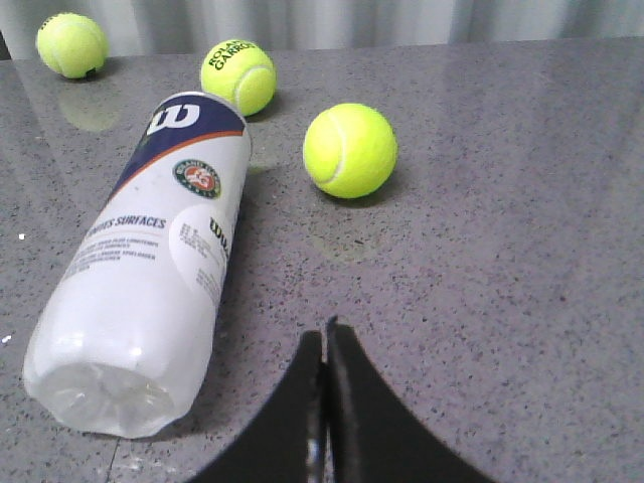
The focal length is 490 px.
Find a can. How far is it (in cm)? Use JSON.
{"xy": [119, 351], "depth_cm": 19.2}
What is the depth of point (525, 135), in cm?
43.6
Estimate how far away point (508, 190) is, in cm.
37.2
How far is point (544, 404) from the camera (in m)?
0.240
